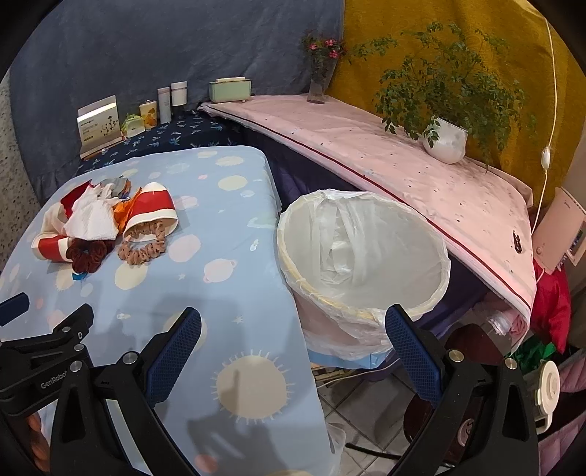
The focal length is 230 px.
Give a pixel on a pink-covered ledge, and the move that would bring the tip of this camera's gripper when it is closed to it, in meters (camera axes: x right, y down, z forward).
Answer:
(385,147), offset (0.259, -0.322, 0.443)

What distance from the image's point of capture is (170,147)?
683 mm

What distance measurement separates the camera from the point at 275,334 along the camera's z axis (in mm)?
210

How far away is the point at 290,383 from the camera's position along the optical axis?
17.6 cm

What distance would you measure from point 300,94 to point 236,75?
43.4cm

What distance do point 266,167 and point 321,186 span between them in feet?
0.916

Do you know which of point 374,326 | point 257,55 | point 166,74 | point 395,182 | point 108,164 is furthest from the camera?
point 257,55

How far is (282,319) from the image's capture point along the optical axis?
22.2 cm

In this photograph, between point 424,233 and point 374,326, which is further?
point 424,233

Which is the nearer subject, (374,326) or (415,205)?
(374,326)

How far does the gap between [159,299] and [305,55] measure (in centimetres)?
139.0

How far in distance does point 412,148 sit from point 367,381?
922 millimetres

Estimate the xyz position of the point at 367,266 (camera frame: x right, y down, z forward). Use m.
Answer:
(0.152, 0.042, 0.455)

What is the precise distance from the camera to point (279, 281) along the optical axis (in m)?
0.254

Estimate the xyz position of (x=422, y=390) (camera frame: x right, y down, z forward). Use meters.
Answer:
(0.048, 0.055, 0.063)

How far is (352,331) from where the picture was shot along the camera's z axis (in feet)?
0.730

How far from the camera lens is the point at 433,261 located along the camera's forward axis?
30.2 centimetres

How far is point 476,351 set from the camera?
0.437 metres

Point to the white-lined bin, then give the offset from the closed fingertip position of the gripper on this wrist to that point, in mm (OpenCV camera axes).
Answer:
(363, 253), offset (137, -23, 313)

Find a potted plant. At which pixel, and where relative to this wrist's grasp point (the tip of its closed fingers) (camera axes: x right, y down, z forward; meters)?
(445, 141), offset (0.468, -0.362, 0.405)
